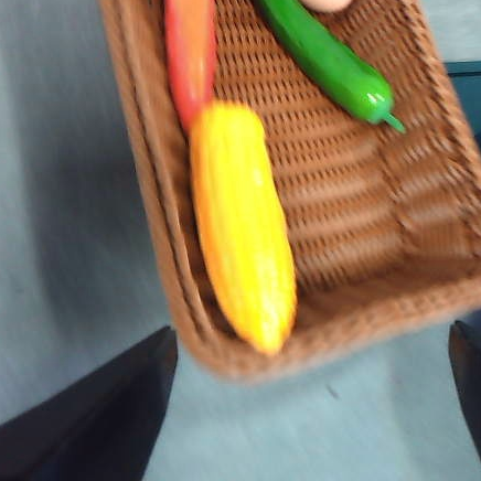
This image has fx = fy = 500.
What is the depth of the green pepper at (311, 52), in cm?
33.0
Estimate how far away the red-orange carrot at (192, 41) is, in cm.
29.6
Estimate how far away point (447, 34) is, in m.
0.422
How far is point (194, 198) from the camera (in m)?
0.261
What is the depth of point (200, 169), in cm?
26.4
